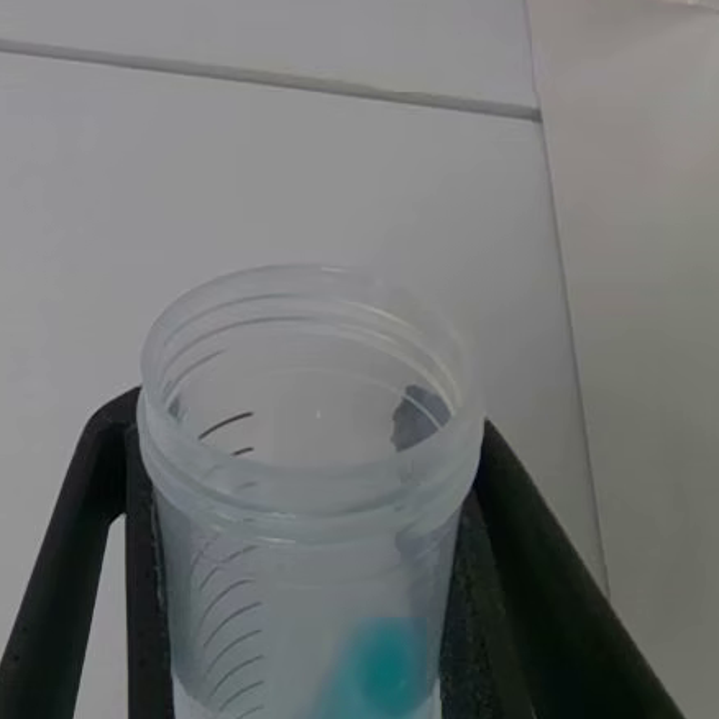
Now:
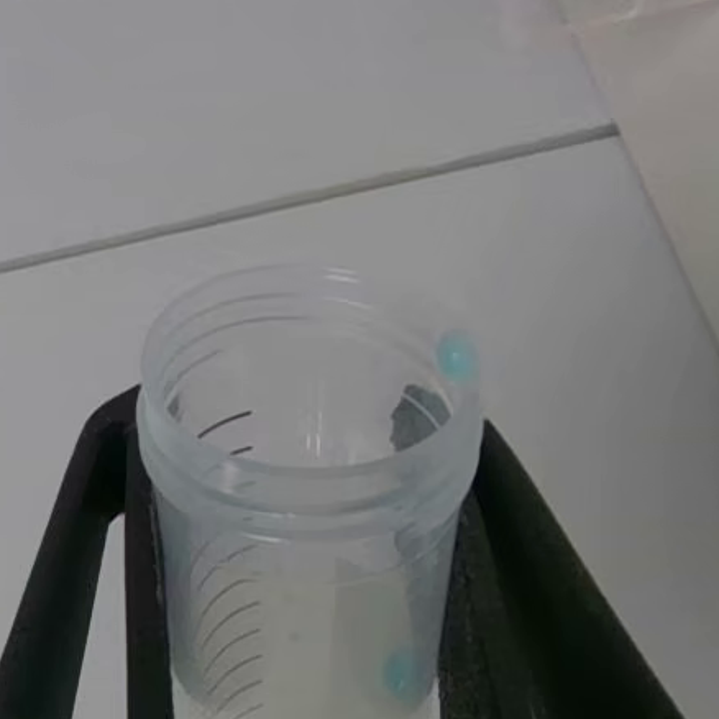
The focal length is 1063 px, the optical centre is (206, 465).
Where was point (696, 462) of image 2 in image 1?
[525, 452]
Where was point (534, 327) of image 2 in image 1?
[415, 278]
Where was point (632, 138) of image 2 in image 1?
[555, 125]
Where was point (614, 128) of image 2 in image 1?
[537, 112]
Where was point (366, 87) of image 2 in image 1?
out of view
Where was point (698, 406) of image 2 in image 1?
[540, 400]
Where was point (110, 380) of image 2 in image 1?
out of view
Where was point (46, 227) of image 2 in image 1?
out of view
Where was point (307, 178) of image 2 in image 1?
[236, 52]
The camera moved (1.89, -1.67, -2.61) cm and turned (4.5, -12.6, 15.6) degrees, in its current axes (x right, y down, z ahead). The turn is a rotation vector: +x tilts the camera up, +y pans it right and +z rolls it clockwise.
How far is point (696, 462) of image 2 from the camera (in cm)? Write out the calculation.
In image 1: (525, 452)
Lens distortion: small
With the camera's turn undone = (525, 452) rotated by (-4.5, 12.6, -15.6) degrees = (794, 410)
Shift in x = 794 − 696 = 98 px
Pixels from centre = 794 − 206 = 588 px
Depth = (focal length × move right − pixels from centre × move ahead) / shift = (1063 × 1.89 − 588 × (-2.61)) / 98 = (2009.07 − (-1534.68)) / 98 = 3543.75 / 98 = 36.2 cm
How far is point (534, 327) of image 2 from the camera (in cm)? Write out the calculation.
In image 1: (415, 278)
Lens distortion: small
With the camera's turn undone = (415, 278) rotated by (-4.5, 12.6, -15.6) degrees = (614, 269)
Shift in x = 614 − 534 = 80 px
Pixels from centre = 614 − 206 = 408 px
Depth = (focal length × move right − pixels from centre × move ahead) / shift = (1063 × 1.89 − 408 × (-2.61)) / 80 = (2009.07 − (-1064.88)) / 80 = 3073.95 / 80 = 38.4 cm
